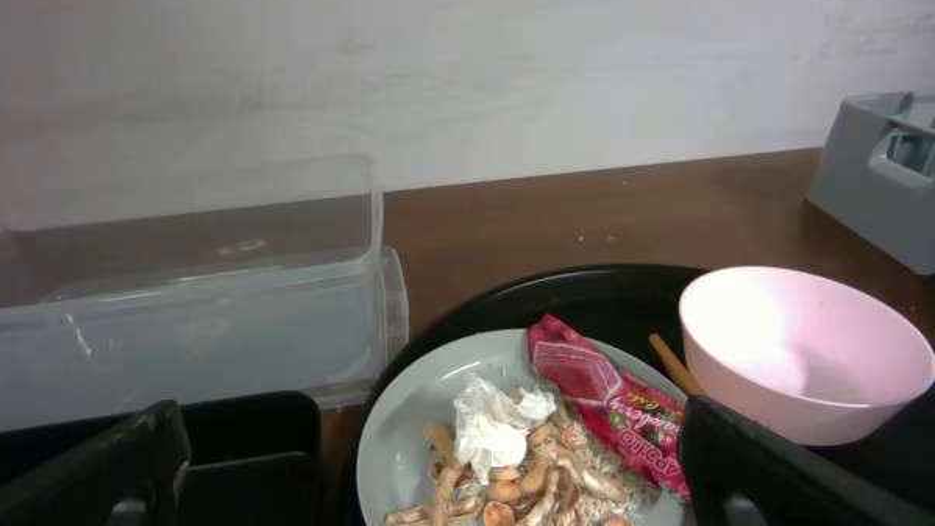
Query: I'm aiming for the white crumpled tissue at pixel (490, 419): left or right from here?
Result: right
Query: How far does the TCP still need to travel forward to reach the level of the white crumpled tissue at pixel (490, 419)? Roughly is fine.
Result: 5 in
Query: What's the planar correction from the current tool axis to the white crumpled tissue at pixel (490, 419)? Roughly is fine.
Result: 1 in to the right and 5 in down
